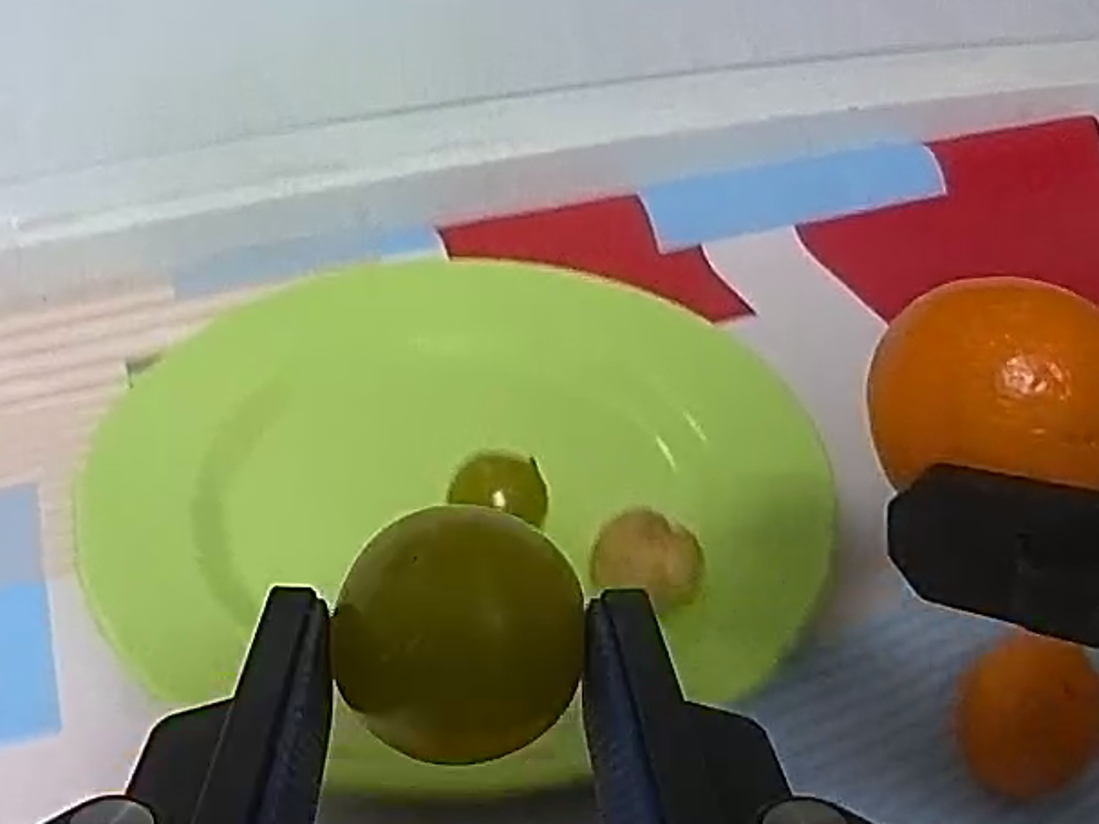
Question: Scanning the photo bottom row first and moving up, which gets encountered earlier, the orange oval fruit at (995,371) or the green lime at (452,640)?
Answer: the green lime

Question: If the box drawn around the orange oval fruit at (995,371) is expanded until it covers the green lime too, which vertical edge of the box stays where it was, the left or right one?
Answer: right

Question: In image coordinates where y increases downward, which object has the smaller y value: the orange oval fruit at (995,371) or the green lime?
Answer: the orange oval fruit

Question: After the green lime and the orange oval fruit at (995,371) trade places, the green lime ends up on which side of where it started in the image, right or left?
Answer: right

